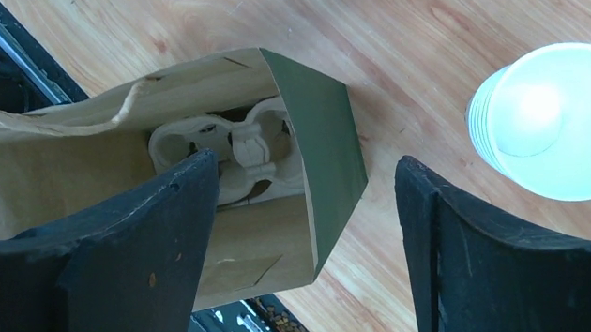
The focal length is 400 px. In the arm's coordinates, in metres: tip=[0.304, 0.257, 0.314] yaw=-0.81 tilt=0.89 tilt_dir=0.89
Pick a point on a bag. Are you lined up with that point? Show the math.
Bag: pixel (31, 167)
Spot straight below the gripper: (363, 127)
Error right in the image ≈ -0.217 m
Error up in the image ≈ -0.020 m
Image right, in the arm's axes = (cos(yaw), sin(yaw)) = (cos(-0.81), sin(-0.81)) = (0.689, -0.724)
Image up, in the arm's axes = (-sin(yaw), cos(yaw)) = (0.724, 0.689)
Move = error right · image right + error up · image up = -0.217 · (0.689, -0.724) + (-0.020) · (0.724, 0.689) = (-0.164, 0.143) m
New position = tip + move = (0.304, 0.257) + (-0.164, 0.143) = (0.140, 0.400) m
Distance to move = √((-0.164)² + 0.143²) = 0.218 m
Lined up (within 0.02 m)? 0.218 ≥ 0.02, so no
